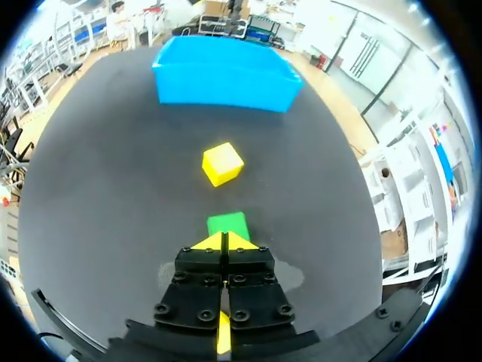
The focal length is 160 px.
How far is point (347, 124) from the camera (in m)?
1.596
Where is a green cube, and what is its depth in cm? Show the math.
Position in the image: (233, 222)
Edges: (209, 232), (246, 226)
Apparent size = sqrt((246 - 209)^2 + (232 - 226)^2) = 37 px
Actual size: about 3.4 cm
Depth = focal length * actual size / apparent size = 160 * 3.4 / 37 = 14.7 cm
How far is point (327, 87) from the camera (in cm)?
202.6
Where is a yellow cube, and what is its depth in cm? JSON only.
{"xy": [223, 164], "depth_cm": 15.2}
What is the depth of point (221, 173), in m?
0.149
